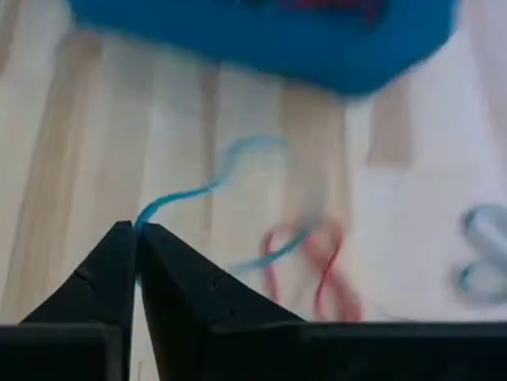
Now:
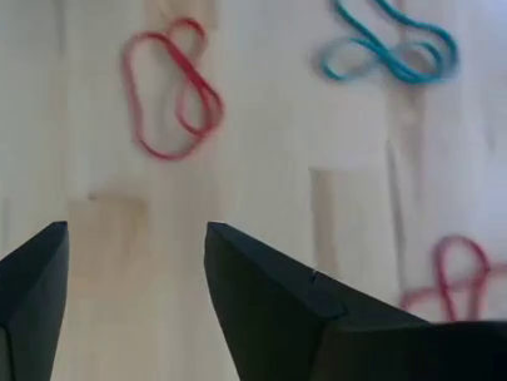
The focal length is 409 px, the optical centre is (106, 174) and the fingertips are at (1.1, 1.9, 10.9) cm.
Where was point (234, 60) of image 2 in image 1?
[370, 265]
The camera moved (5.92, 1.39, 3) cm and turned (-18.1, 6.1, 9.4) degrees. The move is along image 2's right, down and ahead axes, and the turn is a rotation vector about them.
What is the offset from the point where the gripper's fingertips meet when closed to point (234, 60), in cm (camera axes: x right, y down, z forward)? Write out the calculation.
Same point in image 1: (370, 265)
Lens distortion: small
Without the rotation = (370, 265) rotated by (18.1, -6.1, -9.4) degrees = (311, 95)
Parallax in x = 311 − 234 = 77 px
Pixels from centre = 311 − 106 = 205 px
Depth = (focal length × move right − pixels from centre × move ahead) ÷ parallax = (409 × 5.92 − 205 × 3) ÷ 77 = (2421.28 − 615) ÷ 77 = 1806.28 ÷ 77 = 23.5 cm
Right of the camera = (x − centre x) × depth ÷ focal length = (234 − 106) × 23.5 ÷ 409 = 7.4 cm
Down from the camera = (y − centre y) × depth ÷ focal length = (60 − 174) × 23.5 ÷ 409 = -6.6 cm
From the fingertips = (right, down, depth) − fingertips = (7.4, -6.6, 23.5) − (1.1, 1.9, 10.9) = (6.3, -8.5, 12.6) cm
Is that point where the fingertips would close? no
